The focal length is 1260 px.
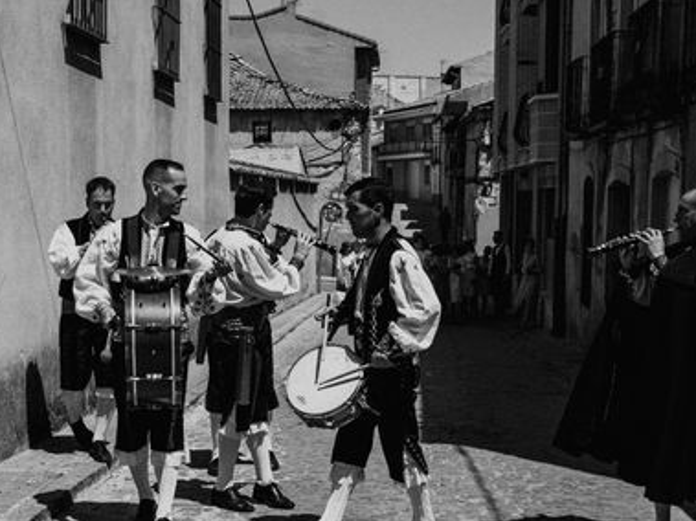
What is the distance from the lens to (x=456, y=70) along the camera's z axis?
6942cm

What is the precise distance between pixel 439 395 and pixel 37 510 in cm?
699

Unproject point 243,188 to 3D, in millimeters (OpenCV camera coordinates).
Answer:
(-642, -444, 7755)

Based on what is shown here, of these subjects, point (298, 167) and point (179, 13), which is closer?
point (179, 13)

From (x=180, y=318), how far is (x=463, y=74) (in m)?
66.4

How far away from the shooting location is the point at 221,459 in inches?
304

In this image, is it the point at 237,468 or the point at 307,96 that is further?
the point at 307,96

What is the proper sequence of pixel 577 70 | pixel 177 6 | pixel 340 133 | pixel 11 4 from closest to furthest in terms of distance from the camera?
pixel 11 4 → pixel 177 6 → pixel 577 70 → pixel 340 133

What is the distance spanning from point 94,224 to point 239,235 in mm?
1740

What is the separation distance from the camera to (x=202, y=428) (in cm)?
1070

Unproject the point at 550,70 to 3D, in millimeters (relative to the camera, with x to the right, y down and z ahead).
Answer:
(3717, -3494, 23578)

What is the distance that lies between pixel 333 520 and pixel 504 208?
2644 cm

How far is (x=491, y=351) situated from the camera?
18.7 m

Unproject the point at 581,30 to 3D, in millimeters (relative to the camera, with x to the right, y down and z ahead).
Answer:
(3767, -3719, 20742)

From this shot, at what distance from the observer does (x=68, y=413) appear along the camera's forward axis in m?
9.26

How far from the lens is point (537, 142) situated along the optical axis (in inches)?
886

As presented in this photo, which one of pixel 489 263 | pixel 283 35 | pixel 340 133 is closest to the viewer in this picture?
pixel 489 263

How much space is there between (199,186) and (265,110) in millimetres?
26285

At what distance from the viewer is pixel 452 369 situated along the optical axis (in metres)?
16.1

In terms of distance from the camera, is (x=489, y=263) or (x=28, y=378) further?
(x=489, y=263)

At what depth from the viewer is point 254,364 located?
25.1 ft

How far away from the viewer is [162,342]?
6498 millimetres

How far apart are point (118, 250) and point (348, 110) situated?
120 ft
